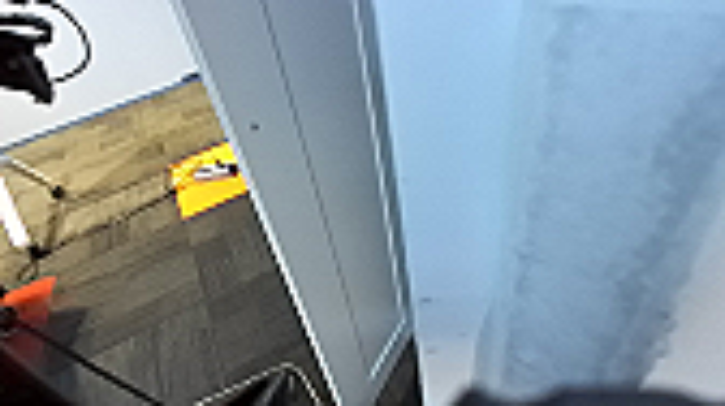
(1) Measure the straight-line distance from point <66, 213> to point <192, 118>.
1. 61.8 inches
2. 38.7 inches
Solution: 2
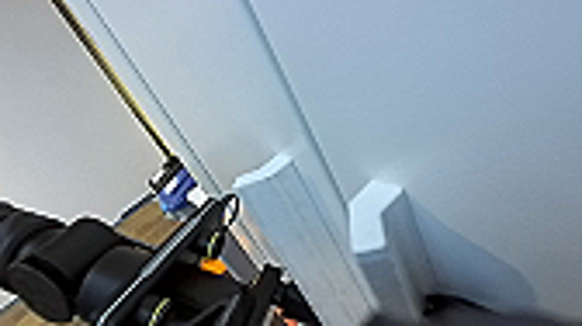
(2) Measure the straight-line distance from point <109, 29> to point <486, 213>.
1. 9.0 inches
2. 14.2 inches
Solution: 2
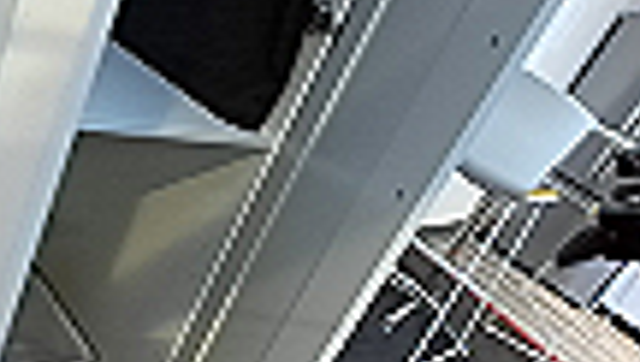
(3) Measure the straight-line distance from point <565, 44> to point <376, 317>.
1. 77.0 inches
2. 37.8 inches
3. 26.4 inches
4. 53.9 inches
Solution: 1
